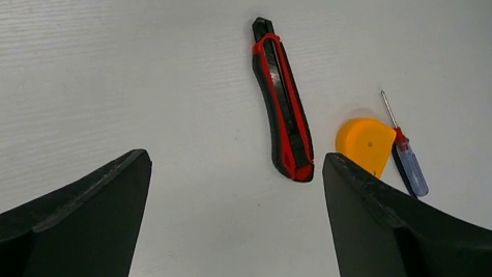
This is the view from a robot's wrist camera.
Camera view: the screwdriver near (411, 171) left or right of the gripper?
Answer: Right.
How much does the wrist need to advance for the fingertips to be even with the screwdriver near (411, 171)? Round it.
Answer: 15 cm.
